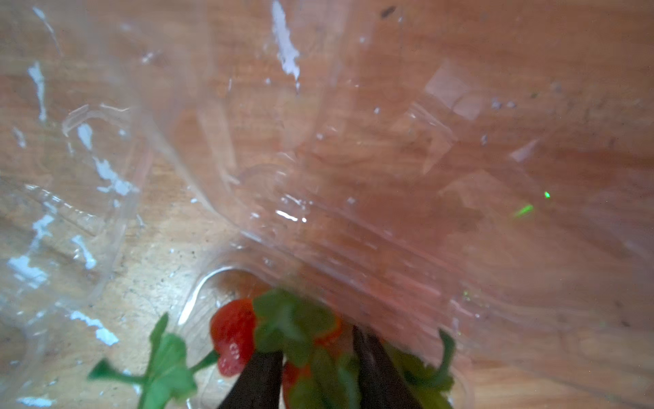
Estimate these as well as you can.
Work out how far the gripper fingertips are from the containers at (353, 212). Give it in centimetres. Round it. 5 cm
